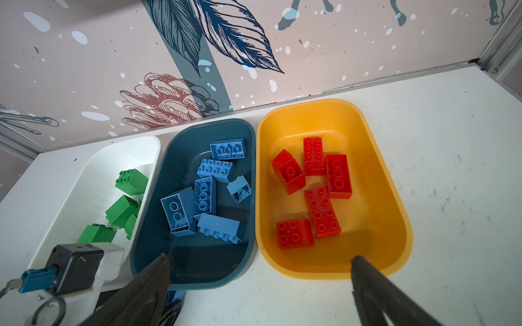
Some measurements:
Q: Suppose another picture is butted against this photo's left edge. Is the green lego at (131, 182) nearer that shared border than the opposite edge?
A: Yes
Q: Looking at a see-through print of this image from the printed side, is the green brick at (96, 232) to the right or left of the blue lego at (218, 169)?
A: Left
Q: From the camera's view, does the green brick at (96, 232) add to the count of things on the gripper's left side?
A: Yes
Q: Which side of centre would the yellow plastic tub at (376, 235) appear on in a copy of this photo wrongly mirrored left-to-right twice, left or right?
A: Right
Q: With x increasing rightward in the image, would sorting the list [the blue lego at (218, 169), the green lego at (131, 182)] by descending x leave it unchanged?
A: Yes
